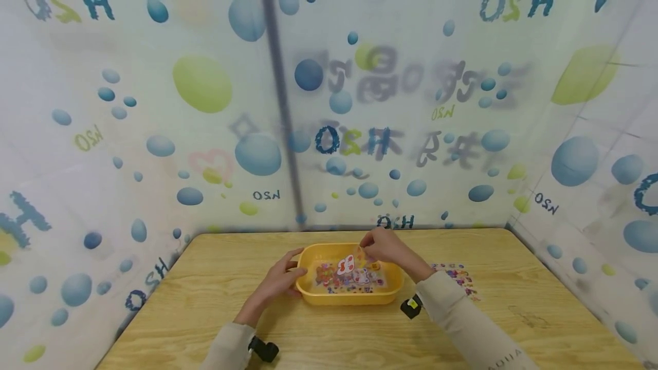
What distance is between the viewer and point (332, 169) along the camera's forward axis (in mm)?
697

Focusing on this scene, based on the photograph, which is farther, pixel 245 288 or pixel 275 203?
pixel 275 203

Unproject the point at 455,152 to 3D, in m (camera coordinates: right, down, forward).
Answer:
(0.328, -0.097, 0.663)

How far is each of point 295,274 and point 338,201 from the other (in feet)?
0.933

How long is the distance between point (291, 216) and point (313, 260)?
0.179 m

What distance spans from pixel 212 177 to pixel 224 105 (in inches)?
9.02

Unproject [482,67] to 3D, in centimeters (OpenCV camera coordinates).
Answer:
(33.6, -29.4, 55.3)

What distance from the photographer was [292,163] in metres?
0.666

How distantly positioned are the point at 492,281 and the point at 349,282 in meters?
0.350

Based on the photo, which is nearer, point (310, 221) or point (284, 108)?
point (284, 108)

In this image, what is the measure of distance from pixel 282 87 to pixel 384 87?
0.237 meters

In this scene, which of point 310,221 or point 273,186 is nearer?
point 273,186

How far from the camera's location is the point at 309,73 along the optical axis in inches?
21.13

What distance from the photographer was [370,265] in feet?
2.120

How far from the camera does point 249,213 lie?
2.419 ft

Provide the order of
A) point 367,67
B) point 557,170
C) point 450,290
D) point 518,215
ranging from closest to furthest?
point 450,290 → point 367,67 → point 557,170 → point 518,215

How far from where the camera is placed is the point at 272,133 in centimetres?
60.4

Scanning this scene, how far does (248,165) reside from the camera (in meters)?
0.655

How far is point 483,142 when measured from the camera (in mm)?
636

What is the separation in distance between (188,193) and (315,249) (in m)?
0.399

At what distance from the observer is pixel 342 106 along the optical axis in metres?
0.601

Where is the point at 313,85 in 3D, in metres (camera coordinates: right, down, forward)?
(-0.048, -0.250, 0.554)

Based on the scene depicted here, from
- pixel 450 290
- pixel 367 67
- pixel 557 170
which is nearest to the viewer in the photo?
pixel 450 290
